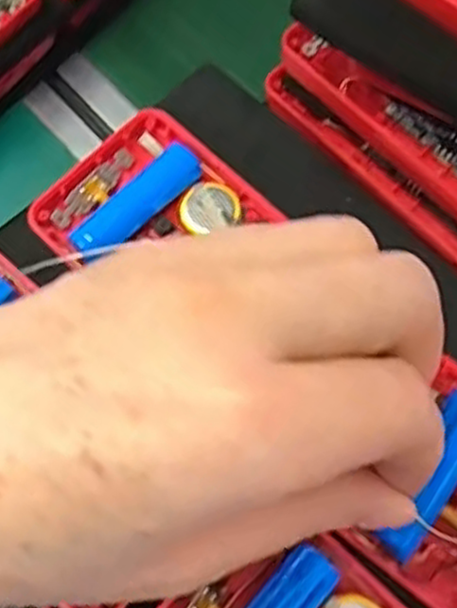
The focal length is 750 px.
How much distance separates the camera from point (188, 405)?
0.129 metres

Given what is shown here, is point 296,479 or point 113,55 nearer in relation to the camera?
point 296,479

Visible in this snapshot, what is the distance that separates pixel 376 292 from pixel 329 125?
0.581ft

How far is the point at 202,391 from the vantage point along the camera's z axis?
129 mm

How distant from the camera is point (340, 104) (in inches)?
11.41

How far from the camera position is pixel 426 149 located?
0.282 metres

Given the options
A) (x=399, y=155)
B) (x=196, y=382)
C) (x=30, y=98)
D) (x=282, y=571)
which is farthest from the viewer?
(x=30, y=98)

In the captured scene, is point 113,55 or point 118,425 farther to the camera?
point 113,55

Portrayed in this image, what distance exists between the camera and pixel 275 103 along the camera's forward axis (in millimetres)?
316

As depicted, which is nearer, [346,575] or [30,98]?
[346,575]

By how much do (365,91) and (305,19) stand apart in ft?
0.134

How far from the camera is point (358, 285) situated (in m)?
0.150

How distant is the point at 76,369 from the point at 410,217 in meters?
0.194

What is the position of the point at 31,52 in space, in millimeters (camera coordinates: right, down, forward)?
(-92, -117, 339)

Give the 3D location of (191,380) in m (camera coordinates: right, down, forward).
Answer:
(-0.006, 0.013, 0.130)

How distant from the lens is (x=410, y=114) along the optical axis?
0.943 ft

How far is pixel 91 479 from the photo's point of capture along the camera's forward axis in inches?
5.18

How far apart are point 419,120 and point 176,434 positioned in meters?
0.199

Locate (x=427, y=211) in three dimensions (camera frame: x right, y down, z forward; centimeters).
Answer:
(7.8, -3.7, 30.1)

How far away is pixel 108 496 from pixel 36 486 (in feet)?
0.042

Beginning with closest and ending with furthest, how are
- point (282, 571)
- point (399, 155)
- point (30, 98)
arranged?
point (282, 571) < point (399, 155) < point (30, 98)

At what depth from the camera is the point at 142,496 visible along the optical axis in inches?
5.20

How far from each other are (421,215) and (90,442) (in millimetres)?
204
